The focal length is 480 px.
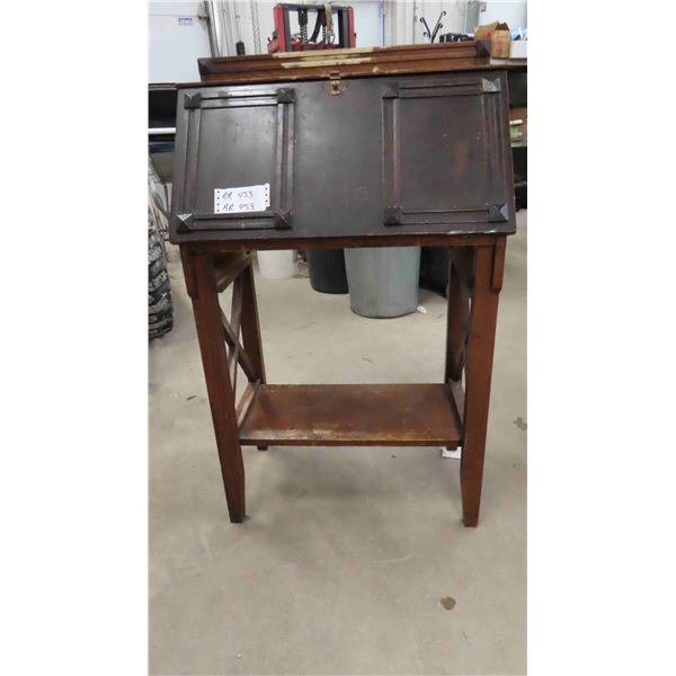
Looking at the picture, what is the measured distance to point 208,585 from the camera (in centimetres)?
136

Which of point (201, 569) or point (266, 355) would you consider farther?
point (266, 355)

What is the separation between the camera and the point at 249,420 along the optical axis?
5.08 feet

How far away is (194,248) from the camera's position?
117 centimetres

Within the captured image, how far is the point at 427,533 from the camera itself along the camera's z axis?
1483mm

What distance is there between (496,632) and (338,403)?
776mm

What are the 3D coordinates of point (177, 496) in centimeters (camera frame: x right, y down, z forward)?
(-56, 55, 167)

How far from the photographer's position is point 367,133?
1134mm

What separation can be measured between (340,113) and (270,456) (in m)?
1.25

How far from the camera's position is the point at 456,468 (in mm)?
1744

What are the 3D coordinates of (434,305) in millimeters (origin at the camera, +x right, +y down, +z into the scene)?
(620, -207, 3074)

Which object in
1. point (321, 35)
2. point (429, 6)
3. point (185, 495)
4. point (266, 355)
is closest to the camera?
point (185, 495)

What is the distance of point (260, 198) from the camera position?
113cm

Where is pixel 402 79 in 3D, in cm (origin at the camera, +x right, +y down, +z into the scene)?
(15, -61, 113)

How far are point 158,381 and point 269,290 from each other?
130cm

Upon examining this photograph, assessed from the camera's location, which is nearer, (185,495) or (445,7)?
(185,495)

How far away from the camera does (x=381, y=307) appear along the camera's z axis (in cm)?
290

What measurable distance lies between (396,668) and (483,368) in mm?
755

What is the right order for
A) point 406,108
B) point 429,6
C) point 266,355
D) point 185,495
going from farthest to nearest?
point 429,6
point 266,355
point 185,495
point 406,108

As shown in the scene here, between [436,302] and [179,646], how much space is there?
7.88 feet

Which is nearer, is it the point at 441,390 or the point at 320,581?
the point at 320,581

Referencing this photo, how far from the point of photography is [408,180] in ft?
3.63

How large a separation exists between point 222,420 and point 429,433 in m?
0.62
